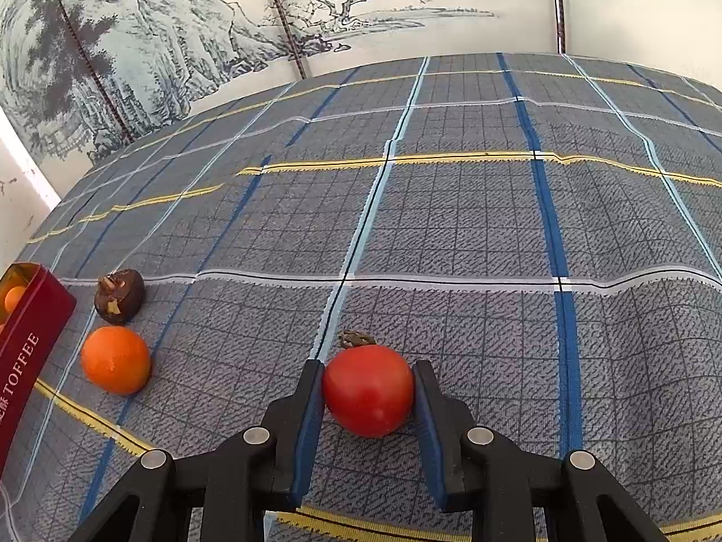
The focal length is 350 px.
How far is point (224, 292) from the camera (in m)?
0.19
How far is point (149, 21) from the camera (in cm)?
46.6
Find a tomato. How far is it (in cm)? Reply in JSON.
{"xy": [368, 391], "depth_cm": 10.5}
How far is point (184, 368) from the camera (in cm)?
16.0
